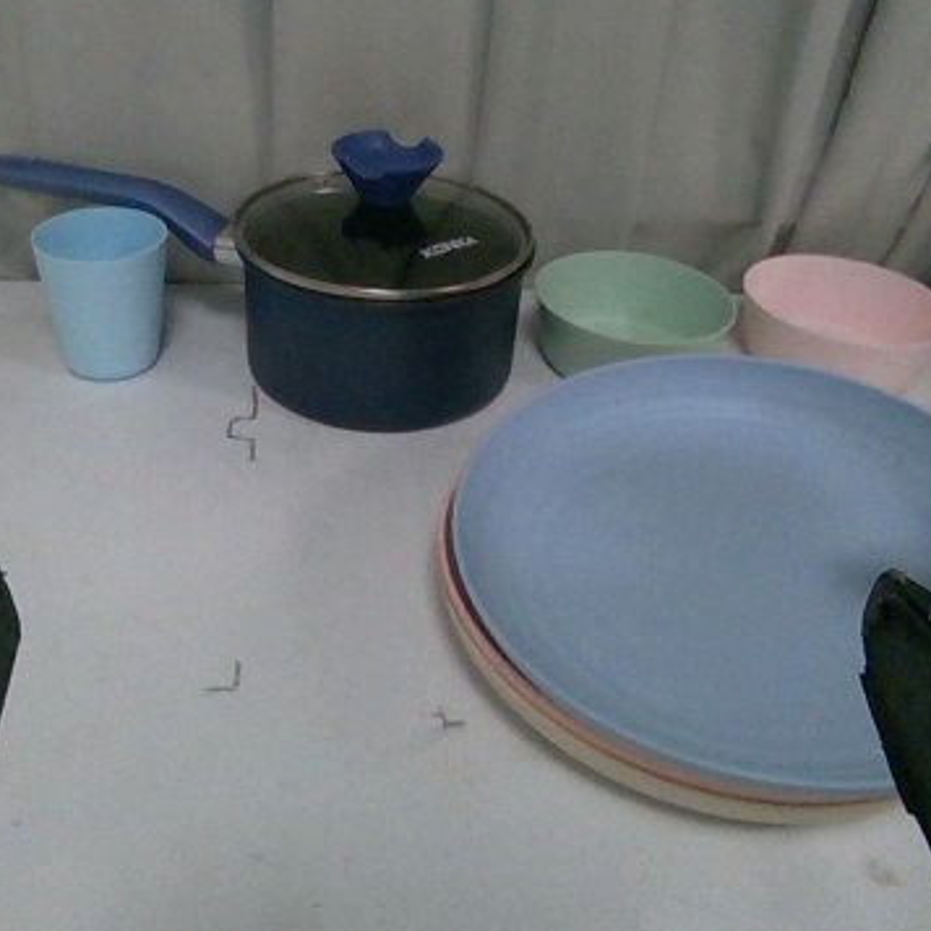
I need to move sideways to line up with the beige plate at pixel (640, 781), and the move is 10.2 cm right.
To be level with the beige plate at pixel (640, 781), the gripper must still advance 16.1 cm.
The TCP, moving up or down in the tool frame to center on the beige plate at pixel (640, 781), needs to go 23.8 cm down.
